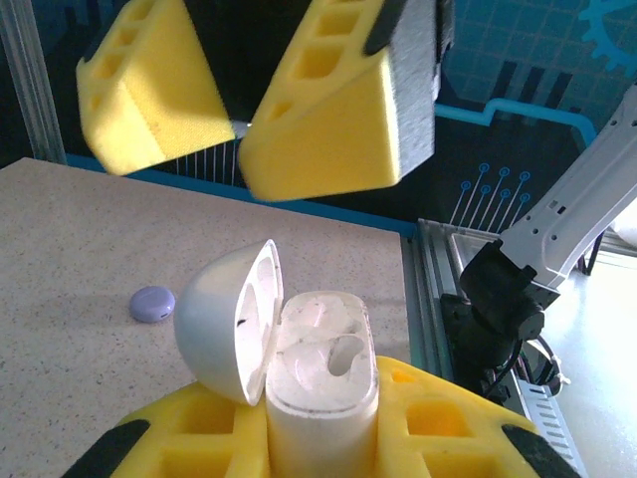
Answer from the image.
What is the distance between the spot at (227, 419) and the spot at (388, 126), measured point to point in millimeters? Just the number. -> 68
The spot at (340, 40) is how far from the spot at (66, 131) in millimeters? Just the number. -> 828
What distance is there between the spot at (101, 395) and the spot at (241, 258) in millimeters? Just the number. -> 379
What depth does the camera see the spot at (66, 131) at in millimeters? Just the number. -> 735
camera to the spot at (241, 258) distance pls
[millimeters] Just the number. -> 77
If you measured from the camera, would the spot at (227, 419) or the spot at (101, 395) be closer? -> spot at (227, 419)
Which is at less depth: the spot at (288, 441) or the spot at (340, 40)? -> spot at (288, 441)
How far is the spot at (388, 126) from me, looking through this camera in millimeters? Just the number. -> 86
